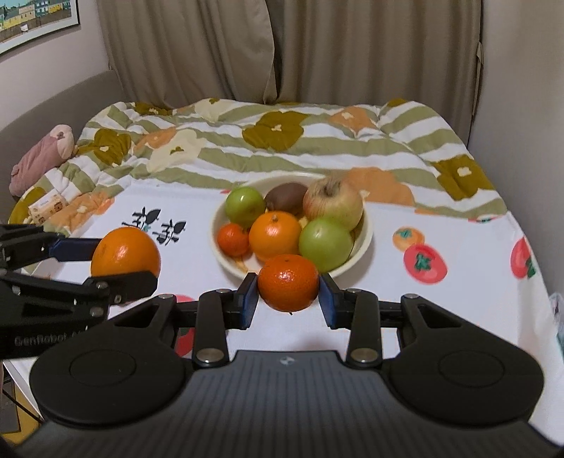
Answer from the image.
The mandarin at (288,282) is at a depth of 126 millimeters.
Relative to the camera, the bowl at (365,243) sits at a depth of 276 millimeters.
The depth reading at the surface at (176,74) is 1305 millimeters.
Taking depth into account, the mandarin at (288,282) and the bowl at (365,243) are 173 millimeters apart.
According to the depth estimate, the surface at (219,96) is 1276 millimeters from the camera.
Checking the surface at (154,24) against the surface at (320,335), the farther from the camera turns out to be the surface at (154,24).
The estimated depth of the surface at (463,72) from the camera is 915 millimeters.
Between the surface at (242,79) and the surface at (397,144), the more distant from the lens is the surface at (242,79).
